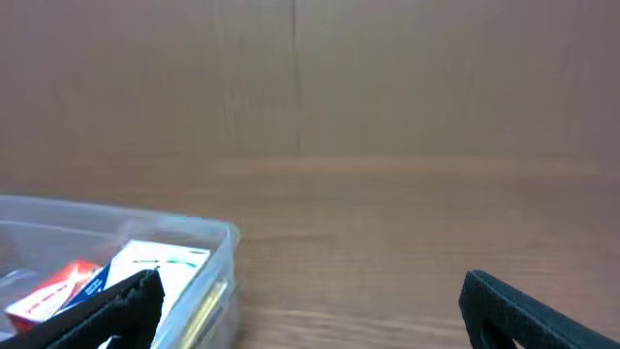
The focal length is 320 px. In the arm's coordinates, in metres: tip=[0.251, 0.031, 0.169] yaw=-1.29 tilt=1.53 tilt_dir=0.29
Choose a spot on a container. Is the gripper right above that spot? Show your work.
Container: at (56, 232)
Where the gripper would land: below the picture
Gap right in the picture ≈ -0.281 m
Gap up in the picture ≈ 0.202 m
Picture right, in the arm's axes = (cos(yaw), sin(yaw)) = (cos(-1.29), sin(-1.29)) = (0.277, -0.961)
Picture up, in the arm's axes = (-sin(yaw), cos(yaw)) = (0.961, 0.277)
Move = gap right × picture right + gap up × picture up = -0.281 × (0.277, -0.961) + 0.202 × (0.961, 0.277) = (0.116, 0.326) m
Goal = tip + move = (0.251, 0.031) + (0.116, 0.326) = (0.367, 0.357) m
Distance to move = √(0.116² + 0.326²) = 0.346 m
Lined up (within 0.02 m)? 0.346 ≥ 0.02, so no
